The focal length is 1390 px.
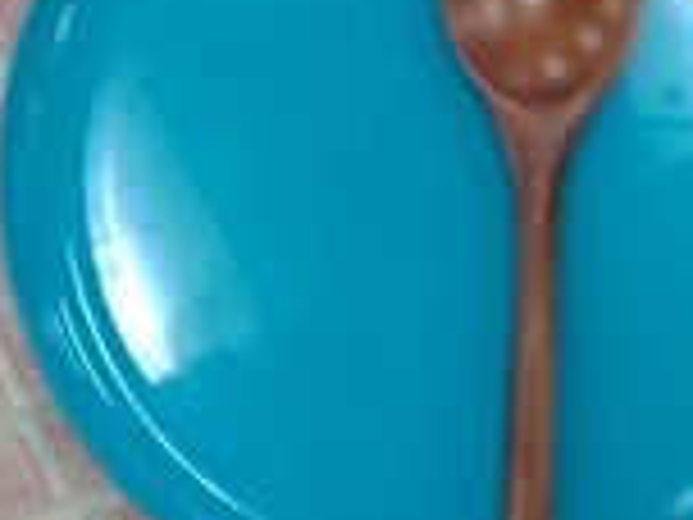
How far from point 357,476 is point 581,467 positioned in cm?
4.6

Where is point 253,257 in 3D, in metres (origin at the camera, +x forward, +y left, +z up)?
(0.292, 0.019, 0.000)

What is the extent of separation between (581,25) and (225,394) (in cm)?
10.4

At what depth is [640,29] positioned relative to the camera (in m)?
0.284

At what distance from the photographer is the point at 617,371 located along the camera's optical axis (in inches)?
11.03

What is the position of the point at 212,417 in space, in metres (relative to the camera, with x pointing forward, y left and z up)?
(0.290, 0.028, -0.032)

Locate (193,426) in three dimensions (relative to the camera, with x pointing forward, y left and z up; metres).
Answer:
(0.290, 0.031, -0.034)

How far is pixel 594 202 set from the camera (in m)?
0.283

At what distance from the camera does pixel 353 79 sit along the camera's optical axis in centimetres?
29.1

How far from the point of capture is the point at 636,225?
0.282 meters

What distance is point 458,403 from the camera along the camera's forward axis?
28.4cm

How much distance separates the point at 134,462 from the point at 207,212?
5.3 cm

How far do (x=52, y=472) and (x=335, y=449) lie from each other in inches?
2.40

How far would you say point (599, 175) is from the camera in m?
0.284

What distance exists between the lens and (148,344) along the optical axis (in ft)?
0.959

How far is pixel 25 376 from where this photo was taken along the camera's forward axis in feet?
0.990

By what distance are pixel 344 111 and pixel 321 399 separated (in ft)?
0.196
